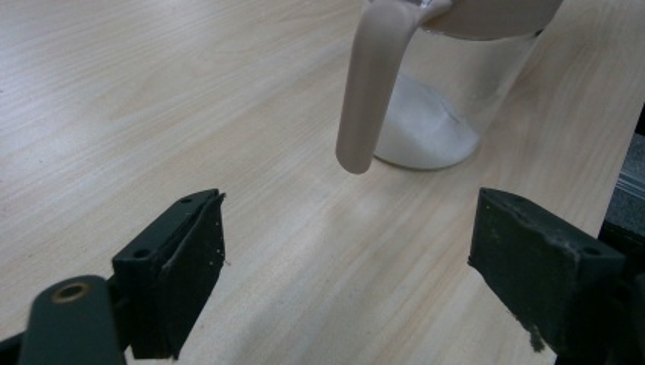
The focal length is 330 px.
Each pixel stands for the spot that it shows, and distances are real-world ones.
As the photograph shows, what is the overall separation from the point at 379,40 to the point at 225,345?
0.119 meters

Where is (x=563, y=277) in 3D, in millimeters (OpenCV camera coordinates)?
(46, 18, 62)

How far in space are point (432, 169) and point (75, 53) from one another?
0.840 ft

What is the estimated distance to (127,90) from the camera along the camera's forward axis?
0.210m

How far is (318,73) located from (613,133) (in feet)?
0.648

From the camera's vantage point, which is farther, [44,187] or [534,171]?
[534,171]

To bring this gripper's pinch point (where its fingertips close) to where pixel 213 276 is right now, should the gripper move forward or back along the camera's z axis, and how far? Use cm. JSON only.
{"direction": "back", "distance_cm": 2.5}

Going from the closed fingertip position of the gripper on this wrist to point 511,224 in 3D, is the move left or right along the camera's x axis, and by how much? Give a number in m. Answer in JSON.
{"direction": "right", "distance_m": 0.035}

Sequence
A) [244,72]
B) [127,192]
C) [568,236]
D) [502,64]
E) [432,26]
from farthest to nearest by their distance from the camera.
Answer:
[244,72] > [127,192] > [502,64] > [432,26] > [568,236]

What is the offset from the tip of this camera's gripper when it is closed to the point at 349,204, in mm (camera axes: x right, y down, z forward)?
(4, 3, 51)

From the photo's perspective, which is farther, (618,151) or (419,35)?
(618,151)

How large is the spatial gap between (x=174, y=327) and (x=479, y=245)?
7.8 centimetres

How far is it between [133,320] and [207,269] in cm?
2.3

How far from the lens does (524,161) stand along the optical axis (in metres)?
0.190

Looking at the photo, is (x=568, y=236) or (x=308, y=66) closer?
(x=568, y=236)

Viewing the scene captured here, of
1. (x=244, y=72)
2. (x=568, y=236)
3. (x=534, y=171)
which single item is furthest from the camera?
(x=244, y=72)

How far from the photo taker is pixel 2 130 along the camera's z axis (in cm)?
18.1

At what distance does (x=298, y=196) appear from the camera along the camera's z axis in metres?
0.165

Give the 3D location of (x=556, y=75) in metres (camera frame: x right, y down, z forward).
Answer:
(0.180, -0.083, 0.252)

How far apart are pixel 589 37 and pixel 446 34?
0.279 metres

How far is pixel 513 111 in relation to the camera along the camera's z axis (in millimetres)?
220

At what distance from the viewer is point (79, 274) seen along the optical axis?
0.438ft

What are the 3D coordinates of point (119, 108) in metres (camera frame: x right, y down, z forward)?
(-0.123, -0.045, 0.199)

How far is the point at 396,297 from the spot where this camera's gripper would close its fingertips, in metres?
0.050

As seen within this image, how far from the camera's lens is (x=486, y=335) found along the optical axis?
0.420 ft

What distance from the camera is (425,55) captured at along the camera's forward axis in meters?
0.134

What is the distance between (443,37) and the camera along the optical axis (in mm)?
125
